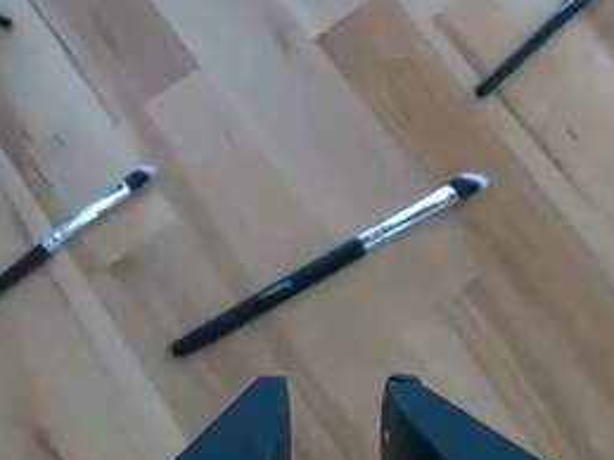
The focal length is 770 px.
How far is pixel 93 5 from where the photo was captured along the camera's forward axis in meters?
0.33

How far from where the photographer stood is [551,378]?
0.932 feet

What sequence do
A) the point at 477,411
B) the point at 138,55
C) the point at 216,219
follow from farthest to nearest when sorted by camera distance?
the point at 138,55 > the point at 216,219 > the point at 477,411

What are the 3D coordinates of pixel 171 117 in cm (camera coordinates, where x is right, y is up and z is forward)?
(-5.6, 4.6, 31.8)

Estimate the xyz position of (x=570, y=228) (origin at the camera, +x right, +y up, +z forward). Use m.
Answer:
(0.101, 0.000, 0.298)

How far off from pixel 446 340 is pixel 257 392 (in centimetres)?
20.3

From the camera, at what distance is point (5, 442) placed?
0.941ft

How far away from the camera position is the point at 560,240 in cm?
29.7

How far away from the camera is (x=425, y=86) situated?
316 mm

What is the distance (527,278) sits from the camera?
0.965 feet

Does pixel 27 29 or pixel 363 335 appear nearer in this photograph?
pixel 363 335

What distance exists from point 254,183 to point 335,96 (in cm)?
4.9

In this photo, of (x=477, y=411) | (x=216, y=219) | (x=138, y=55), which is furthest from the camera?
(x=138, y=55)

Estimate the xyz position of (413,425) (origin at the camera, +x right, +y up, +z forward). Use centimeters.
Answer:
(1.2, -2.2, 8.7)

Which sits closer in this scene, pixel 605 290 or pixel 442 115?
pixel 605 290

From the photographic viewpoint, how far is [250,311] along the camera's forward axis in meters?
0.29

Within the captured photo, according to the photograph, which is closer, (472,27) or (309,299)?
(309,299)

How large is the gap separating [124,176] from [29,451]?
115mm

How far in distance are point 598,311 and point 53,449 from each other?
0.698ft

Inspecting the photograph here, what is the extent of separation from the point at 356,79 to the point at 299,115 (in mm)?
28

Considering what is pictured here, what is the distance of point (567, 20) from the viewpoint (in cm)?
32.0

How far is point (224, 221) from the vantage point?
1.003 feet
